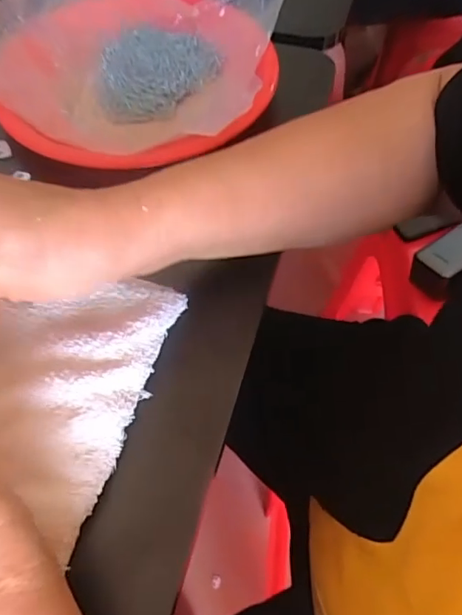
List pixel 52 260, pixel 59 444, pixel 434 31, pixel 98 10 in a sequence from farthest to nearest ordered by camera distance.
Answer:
pixel 434 31
pixel 98 10
pixel 59 444
pixel 52 260

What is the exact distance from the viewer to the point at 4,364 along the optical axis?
0.966 ft

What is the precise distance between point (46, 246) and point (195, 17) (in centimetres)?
34.5

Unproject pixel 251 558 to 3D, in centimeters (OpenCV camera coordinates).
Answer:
(3.7, 45.6, 94.2)

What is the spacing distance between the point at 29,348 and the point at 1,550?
0.429 feet

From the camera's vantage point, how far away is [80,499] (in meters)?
0.255

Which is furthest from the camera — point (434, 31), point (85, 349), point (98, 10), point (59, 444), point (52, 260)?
point (434, 31)

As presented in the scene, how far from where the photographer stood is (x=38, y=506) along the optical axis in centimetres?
24.7

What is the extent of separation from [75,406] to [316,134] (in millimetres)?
207

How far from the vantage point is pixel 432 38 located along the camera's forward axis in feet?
3.703

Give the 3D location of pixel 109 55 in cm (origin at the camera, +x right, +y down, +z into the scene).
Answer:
(-10.7, -22.2, 46.2)

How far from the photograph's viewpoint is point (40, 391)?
277 mm

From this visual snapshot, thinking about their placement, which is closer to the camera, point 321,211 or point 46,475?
point 46,475

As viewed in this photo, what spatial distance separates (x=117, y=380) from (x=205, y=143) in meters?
0.191

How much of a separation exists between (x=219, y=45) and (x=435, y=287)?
373 millimetres

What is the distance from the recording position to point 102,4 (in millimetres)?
480

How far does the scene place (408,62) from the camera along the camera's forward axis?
3.836 feet

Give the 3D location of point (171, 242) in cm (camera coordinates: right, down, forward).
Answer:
(-3.0, -3.3, 26.6)

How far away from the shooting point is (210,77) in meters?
0.463

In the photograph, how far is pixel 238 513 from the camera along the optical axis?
96.5 cm

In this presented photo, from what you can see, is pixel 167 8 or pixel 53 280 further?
pixel 167 8

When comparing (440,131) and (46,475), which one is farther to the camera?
(440,131)
